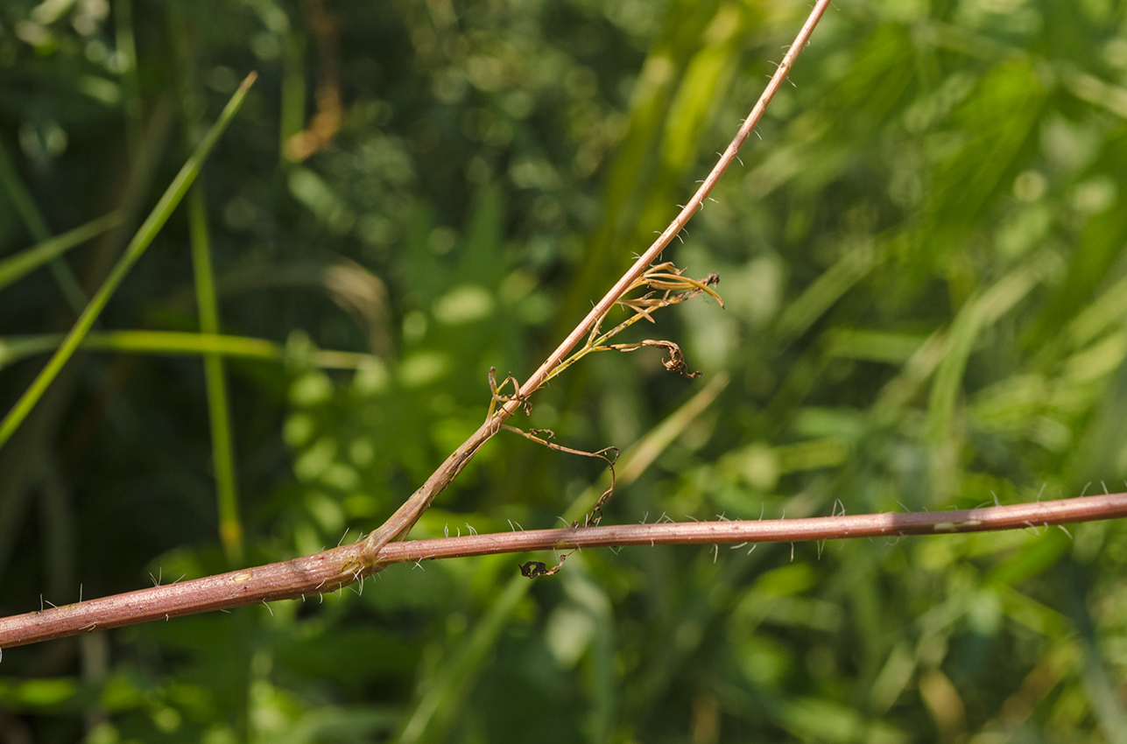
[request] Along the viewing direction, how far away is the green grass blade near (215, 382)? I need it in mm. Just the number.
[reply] 172
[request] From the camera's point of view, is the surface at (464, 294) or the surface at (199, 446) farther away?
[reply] surface at (199, 446)
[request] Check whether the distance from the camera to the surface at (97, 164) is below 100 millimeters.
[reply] No
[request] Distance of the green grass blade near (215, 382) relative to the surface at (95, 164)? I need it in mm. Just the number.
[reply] 78
